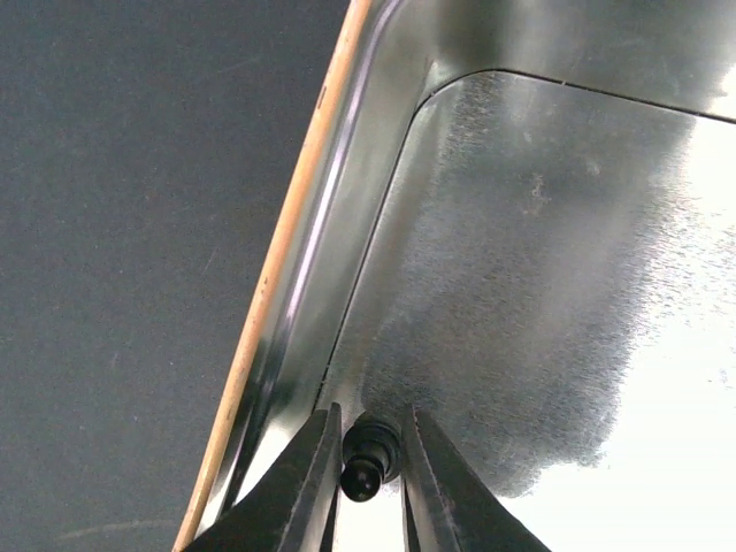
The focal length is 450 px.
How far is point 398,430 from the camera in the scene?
11.1 centimetres

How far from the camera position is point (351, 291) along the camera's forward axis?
0.12 m

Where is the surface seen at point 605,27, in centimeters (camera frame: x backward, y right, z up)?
(-10.3, 5.4, 5.8)

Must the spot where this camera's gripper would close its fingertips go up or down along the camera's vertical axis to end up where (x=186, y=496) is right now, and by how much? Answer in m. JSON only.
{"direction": "down", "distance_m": 0.030}

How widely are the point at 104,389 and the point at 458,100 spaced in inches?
5.20

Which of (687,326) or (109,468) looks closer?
(687,326)

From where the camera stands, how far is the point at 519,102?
107 millimetres

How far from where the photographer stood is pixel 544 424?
0.344 feet

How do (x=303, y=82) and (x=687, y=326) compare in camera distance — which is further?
(x=303, y=82)

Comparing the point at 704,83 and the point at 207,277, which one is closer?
the point at 704,83

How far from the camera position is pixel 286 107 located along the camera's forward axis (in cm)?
12.4

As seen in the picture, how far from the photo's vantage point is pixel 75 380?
0.14 meters

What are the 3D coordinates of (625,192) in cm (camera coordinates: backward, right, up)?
(-10.2, 5.8, 2.0)

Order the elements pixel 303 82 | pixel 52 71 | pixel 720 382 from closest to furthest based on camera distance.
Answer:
1. pixel 720 382
2. pixel 303 82
3. pixel 52 71

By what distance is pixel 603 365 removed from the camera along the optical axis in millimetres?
102

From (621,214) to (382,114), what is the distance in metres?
0.06

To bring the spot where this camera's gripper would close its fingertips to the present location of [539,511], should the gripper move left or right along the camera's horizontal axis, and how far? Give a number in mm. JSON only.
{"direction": "right", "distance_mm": 39}

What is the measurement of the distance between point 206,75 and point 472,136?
0.08 meters

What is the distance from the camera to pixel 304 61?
12.3cm

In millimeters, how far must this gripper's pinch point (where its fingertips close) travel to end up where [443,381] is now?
24

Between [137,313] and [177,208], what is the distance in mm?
34

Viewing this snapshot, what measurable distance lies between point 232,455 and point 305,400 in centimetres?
2.8

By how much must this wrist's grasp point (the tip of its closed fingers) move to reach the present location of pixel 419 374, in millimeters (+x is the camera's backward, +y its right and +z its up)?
(-16, 12, 10)

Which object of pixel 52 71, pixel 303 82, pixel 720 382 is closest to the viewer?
pixel 720 382

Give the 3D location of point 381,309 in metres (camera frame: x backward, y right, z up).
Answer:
(-0.114, 0.003, -0.008)

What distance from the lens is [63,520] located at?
0.14 meters

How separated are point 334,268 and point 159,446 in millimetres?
79
